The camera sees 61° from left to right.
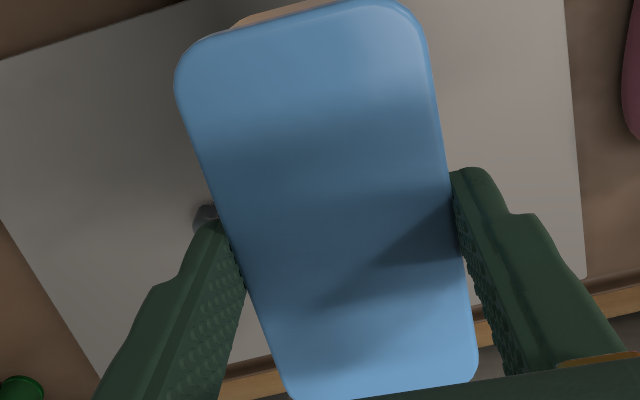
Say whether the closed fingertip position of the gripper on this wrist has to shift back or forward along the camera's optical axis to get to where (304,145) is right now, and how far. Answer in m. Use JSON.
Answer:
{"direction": "back", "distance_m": 0.023}

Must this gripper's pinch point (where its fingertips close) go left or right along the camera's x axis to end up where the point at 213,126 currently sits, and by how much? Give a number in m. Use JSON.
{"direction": "left", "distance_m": 0.032}

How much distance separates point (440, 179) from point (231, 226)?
0.179ft

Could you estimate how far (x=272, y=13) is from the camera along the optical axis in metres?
0.152

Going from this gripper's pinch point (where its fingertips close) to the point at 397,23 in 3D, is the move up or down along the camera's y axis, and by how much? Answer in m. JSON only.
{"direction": "up", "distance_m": 0.045}

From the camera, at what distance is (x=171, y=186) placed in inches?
11.50

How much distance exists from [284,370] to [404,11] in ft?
0.350

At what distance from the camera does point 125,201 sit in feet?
0.969

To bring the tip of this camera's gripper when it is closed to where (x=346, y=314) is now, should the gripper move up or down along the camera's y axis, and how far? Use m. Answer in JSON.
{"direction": "down", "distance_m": 0.025}

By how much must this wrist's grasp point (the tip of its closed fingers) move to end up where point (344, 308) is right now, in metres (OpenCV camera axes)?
(0.000, 0.023, -0.002)

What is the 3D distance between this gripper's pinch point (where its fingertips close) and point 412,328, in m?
0.035

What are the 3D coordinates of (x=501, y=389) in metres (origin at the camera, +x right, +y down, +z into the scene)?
(0.020, 0.021, 0.061)

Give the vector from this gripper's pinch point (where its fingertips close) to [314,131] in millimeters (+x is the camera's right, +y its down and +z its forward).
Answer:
(-8, -23, -25)

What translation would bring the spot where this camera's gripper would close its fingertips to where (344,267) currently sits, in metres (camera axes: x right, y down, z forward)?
(0.000, 0.011, -0.008)

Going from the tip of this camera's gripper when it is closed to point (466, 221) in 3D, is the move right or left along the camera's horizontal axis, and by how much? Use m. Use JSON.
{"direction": "right", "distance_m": 0.026}

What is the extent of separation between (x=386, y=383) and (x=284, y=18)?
10.9 cm

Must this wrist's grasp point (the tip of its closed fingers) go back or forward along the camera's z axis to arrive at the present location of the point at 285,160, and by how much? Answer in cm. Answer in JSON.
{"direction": "back", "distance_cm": 2.1}

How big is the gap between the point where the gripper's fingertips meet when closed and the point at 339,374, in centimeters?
4.6

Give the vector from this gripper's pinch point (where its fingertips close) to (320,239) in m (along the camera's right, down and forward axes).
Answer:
(-0.007, 0.003, -0.011)

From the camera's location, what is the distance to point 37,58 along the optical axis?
0.261 metres
